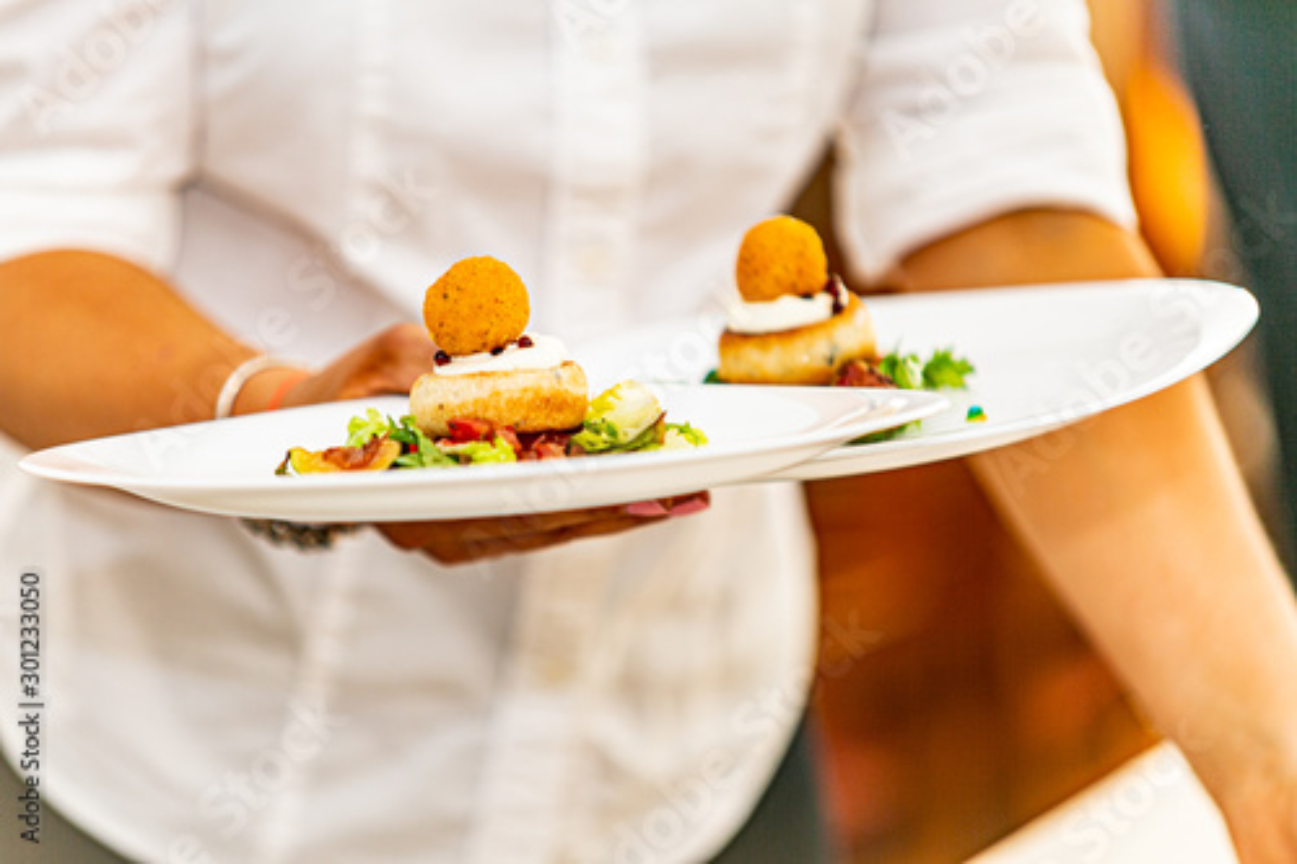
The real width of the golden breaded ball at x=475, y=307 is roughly 3 cm.
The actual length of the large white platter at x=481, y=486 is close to 26 cm.
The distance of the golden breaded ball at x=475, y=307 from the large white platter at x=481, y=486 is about 14 cm.
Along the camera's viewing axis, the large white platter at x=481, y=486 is 51 cm out.
